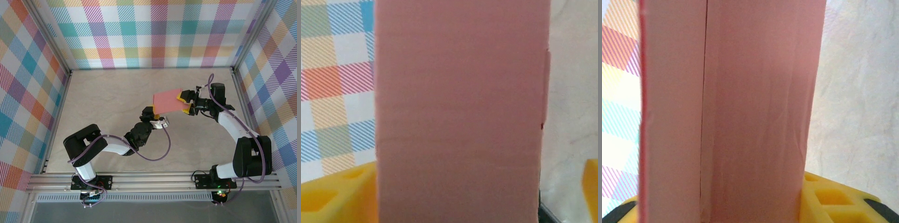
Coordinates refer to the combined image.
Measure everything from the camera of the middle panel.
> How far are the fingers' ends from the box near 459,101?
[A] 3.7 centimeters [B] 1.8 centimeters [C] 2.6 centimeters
A
